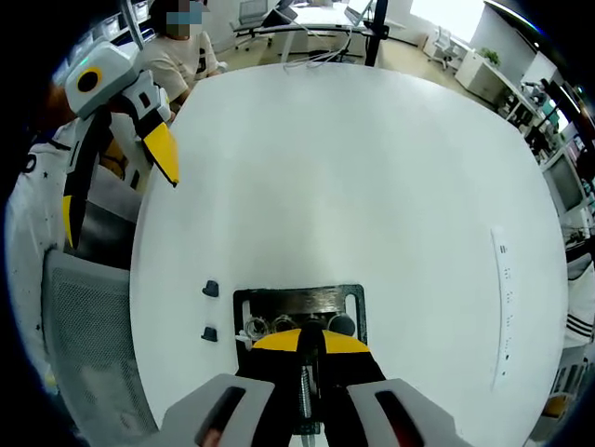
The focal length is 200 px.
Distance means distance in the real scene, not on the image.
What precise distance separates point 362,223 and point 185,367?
0.285m

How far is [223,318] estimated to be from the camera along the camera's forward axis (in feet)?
0.630

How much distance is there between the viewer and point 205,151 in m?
0.258

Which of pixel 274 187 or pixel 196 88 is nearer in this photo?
pixel 274 187

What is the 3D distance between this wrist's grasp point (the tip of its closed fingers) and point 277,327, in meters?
0.036

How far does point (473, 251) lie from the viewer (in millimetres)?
214

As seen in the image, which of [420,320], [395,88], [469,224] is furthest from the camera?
[395,88]

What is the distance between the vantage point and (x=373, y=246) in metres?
0.216

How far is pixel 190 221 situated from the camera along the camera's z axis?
8.85 inches

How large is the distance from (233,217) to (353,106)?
0.903 ft

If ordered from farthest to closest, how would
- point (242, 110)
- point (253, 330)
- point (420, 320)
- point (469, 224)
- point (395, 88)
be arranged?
1. point (395, 88)
2. point (242, 110)
3. point (469, 224)
4. point (420, 320)
5. point (253, 330)

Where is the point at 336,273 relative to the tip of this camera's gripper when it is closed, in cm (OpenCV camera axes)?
(2.9, -2.1, 8.2)

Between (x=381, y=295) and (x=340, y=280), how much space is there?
0.050 meters

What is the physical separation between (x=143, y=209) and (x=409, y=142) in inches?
17.38

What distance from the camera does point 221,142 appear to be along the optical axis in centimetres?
26.2

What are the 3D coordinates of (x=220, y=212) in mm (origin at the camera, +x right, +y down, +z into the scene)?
(-105, -28, 228)

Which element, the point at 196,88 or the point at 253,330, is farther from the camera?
the point at 196,88

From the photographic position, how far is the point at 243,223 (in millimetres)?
224

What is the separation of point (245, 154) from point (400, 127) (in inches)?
10.23

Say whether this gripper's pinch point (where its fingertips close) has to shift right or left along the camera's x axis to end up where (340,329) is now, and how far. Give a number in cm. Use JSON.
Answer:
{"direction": "right", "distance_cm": 2.1}

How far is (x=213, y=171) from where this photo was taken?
246 mm

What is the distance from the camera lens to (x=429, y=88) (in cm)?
33.7

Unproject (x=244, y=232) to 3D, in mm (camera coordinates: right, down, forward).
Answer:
(-70, -4, 221)

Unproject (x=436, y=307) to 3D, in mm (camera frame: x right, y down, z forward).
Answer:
(162, 89, 194)

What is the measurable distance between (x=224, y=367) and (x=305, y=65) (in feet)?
1.921

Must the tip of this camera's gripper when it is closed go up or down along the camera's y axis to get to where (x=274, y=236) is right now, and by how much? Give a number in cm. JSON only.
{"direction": "up", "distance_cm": 6.1}

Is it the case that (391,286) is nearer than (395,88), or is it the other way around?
(391,286)
